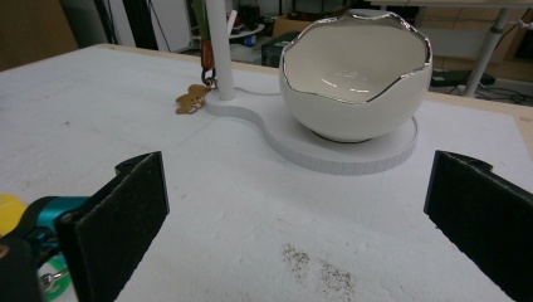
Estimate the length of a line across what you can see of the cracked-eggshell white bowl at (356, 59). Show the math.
Real size ≈ 12.5 cm
Opposite edges: (279, 76), (430, 76)
Apparent size = 430 - 279 = 151 px
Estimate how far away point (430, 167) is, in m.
0.255
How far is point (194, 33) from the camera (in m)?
2.430
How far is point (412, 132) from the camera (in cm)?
27.9
